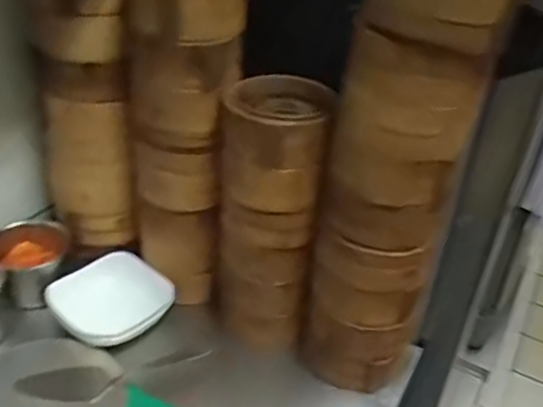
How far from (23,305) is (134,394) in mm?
262

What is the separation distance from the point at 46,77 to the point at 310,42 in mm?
368

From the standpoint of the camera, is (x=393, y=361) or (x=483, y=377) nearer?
(x=393, y=361)

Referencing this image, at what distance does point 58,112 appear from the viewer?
81.0 centimetres

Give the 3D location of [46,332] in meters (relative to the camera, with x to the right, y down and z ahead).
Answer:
(-0.338, 0.193, 0.872)

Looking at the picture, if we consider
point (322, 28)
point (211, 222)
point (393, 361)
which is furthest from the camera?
point (211, 222)

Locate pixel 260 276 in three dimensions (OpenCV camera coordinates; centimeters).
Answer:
(-1.5, 9.8, 78.2)

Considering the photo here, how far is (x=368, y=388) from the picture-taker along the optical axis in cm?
77.7

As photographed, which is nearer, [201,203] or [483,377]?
[201,203]

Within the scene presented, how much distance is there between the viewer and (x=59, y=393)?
29.18 inches

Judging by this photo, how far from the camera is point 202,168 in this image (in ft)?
2.488

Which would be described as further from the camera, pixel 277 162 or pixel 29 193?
pixel 29 193

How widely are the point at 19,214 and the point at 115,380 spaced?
0.315 meters

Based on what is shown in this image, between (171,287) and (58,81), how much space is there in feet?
1.105

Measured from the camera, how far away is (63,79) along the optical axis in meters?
0.798

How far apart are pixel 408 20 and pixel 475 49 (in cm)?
7.2

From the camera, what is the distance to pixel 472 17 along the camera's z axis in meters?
0.528

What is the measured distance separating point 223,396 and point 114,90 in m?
0.440

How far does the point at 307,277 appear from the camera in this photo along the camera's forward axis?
789 mm

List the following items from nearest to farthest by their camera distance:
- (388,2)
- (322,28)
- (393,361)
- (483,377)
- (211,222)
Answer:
(388,2)
(322,28)
(393,361)
(211,222)
(483,377)

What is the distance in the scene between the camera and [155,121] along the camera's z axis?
29.03 inches

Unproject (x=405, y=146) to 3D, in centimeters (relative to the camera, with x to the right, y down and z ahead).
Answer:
(14.0, -5.9, 60.6)

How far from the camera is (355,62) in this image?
59.9 centimetres
